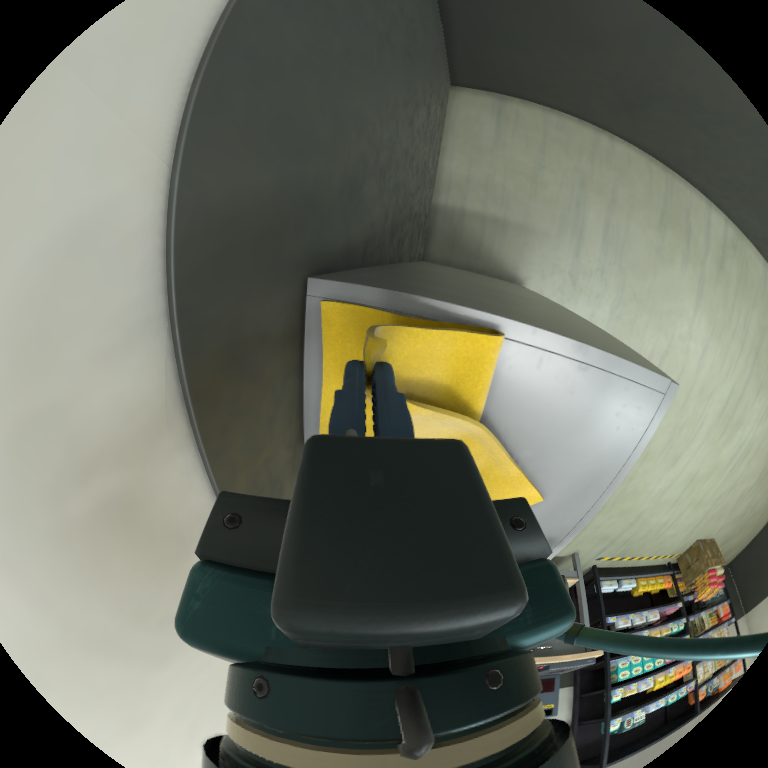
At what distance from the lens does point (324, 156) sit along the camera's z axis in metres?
0.197

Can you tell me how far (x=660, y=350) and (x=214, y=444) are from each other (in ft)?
5.015

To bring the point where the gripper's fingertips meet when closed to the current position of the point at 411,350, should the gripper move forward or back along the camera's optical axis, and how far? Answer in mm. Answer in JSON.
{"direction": "forward", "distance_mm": 31}

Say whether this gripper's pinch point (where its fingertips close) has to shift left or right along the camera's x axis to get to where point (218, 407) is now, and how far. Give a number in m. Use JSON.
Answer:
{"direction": "left", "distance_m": 0.110}

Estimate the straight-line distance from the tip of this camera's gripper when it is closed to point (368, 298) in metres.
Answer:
0.104

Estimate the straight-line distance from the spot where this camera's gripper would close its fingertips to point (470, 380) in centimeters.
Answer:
10.4

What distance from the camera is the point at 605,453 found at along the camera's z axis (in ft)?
0.794

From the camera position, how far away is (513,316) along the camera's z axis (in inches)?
9.15

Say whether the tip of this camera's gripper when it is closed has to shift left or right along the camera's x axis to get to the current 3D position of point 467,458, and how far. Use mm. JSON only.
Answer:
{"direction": "right", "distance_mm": 24}

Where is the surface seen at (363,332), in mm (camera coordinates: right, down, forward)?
(-19, -48, 256)

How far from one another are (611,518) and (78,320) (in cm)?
221.4

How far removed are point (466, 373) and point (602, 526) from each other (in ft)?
6.596

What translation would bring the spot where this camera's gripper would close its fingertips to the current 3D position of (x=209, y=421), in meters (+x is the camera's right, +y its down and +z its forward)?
(-0.113, 0.033, 0.001)

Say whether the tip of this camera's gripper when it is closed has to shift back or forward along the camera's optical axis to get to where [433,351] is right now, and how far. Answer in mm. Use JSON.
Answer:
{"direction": "forward", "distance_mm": 42}

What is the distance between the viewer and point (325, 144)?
18.9cm

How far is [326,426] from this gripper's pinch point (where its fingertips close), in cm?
16.8

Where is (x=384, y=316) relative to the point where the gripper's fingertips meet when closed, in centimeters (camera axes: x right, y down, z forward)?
(1.0, -5.3, 7.4)

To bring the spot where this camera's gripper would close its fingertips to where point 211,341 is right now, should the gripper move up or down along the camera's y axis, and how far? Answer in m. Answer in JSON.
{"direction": "up", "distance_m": 0.021}

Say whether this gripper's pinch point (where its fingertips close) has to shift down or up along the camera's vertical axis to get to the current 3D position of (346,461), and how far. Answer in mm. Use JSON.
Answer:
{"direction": "down", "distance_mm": 19}

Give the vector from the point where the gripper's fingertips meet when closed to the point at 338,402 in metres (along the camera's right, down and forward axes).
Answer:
(-0.010, 0.014, -0.049)
